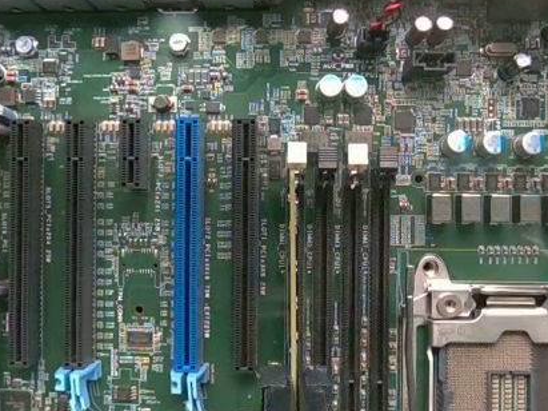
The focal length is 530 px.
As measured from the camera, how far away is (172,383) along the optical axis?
182mm

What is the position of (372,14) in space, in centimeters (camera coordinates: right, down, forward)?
(3.6, -7.0, 19.3)

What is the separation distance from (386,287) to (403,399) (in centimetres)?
4.1

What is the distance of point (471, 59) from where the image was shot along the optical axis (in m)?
0.19

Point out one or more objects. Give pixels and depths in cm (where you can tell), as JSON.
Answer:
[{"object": "empty processor socket", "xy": [510, 380], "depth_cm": 18.9}, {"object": "ram", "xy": [295, 280]}]

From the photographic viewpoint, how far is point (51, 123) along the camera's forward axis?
0.20 m

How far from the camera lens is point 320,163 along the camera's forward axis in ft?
0.57

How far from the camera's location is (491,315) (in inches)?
7.37

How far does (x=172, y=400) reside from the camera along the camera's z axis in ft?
0.64

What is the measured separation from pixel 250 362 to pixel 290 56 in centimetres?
11.2

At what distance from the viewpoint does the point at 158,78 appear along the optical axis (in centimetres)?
19.6

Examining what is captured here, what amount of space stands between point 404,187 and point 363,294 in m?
0.04

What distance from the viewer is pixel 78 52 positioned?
0.20m

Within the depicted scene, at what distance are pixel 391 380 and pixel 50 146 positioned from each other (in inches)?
6.05

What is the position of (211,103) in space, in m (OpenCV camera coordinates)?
(-0.023, -0.038, 0.195)
